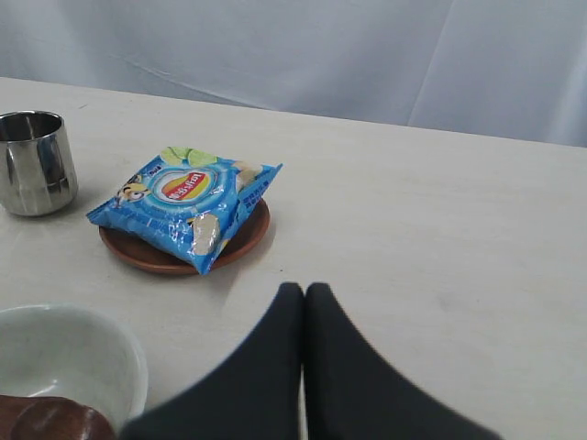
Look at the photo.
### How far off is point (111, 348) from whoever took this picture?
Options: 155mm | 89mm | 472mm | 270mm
270mm

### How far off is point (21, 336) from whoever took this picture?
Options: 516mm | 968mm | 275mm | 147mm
275mm

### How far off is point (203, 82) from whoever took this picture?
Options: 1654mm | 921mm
921mm

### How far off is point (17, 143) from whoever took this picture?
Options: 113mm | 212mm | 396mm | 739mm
396mm

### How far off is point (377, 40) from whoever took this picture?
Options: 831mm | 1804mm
831mm

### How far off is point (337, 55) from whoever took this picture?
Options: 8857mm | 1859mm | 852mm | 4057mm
852mm

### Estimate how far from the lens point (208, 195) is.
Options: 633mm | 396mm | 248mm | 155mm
396mm

